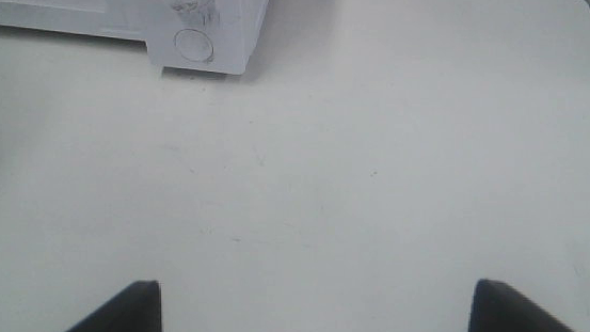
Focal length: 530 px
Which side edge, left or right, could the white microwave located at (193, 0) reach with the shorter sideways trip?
left
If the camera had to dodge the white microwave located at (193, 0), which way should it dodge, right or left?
right
